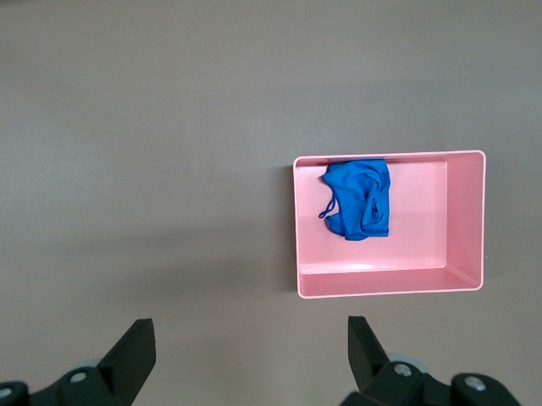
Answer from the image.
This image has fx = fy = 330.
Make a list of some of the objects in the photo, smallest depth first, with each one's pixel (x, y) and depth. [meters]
- blue drawstring pouch: [357, 209]; 0.620 m
- pink plastic bin: [434, 243]; 0.661 m

